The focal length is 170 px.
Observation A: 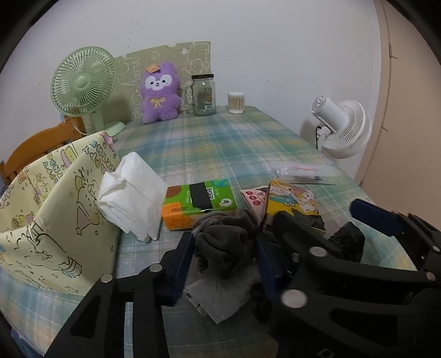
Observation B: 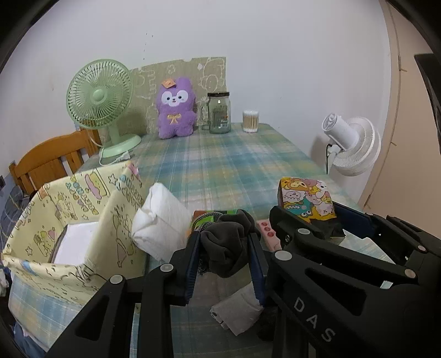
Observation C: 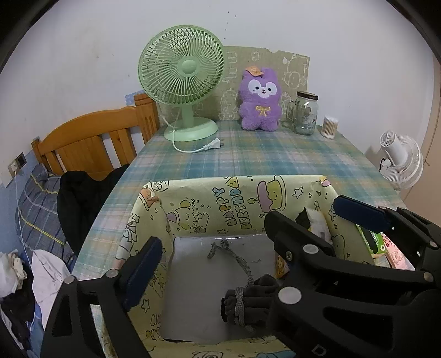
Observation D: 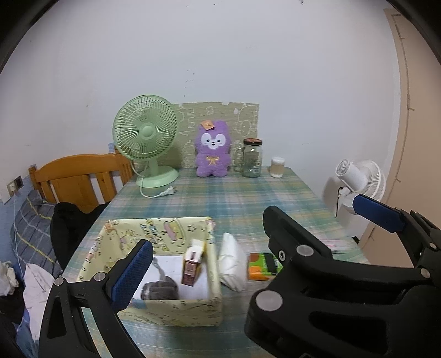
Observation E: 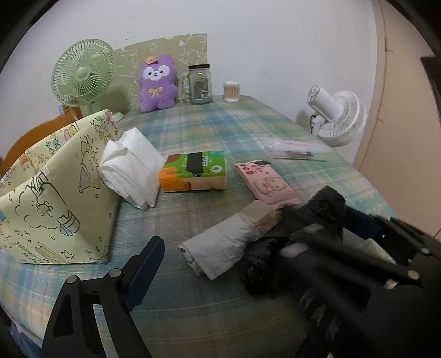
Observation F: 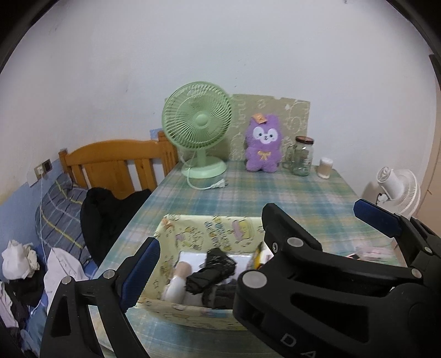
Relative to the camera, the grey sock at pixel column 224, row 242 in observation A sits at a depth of 4.2in.
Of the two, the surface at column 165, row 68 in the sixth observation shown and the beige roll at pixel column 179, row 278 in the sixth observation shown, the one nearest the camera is the beige roll at pixel column 179, row 278 in the sixth observation shown.
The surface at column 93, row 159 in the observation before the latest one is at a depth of 4.6in.
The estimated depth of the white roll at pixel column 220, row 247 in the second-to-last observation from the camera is 4.5in.
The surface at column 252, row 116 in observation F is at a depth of 23.2in.
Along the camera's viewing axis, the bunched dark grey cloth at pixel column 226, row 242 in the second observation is 4.0in out.
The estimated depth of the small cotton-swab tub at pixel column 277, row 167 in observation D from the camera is 24.9in.
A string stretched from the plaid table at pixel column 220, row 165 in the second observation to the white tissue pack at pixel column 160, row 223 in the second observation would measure 9.0in.
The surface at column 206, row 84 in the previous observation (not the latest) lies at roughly 18.5in from the camera.
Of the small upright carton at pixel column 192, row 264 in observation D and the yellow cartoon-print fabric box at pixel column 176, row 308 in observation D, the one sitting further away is the small upright carton.
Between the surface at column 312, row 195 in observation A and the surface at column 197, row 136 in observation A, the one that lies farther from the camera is the surface at column 197, row 136 in observation A.
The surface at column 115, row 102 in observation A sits 19.3in from the camera.
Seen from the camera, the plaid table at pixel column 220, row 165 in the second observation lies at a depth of 14.4in.
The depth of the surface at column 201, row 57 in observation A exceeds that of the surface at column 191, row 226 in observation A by 12.1in.
